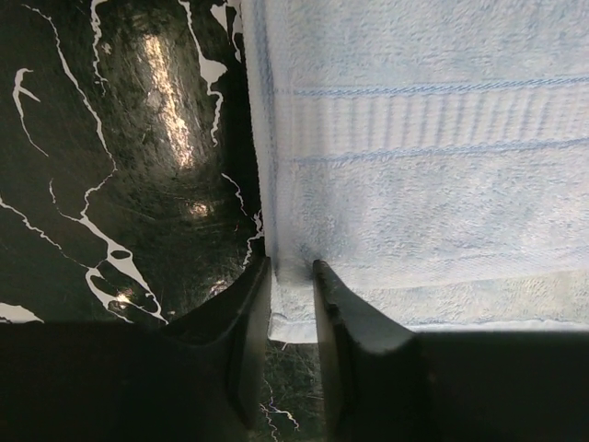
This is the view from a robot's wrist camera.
the depth at pixel [57, 110]?
Options: 21.1 centimetres | 11.3 centimetres
Answer:
11.3 centimetres
Of pixel [347, 280] and pixel [568, 412], which has the smaller depth?
Options: pixel [568, 412] | pixel [347, 280]
Answer:
pixel [568, 412]
Depth estimate for pixel [393, 312], please.
Options: 27.7 centimetres | 17.2 centimetres
Answer:
17.2 centimetres
What's the depth of pixel [225, 172] in this frame?
Options: 21.9 centimetres | 7.8 centimetres | 4.6 centimetres | 13.0 centimetres
Answer:
13.0 centimetres
What's the camera depth reading for pixel [29, 149]?
Options: 2.9 centimetres | 5.8 centimetres | 1.4 centimetres | 11.9 centimetres
Answer:
11.9 centimetres
What distance is pixel [223, 127] from the camera at?
Options: 7.1 centimetres | 12.1 centimetres
Answer:
12.1 centimetres
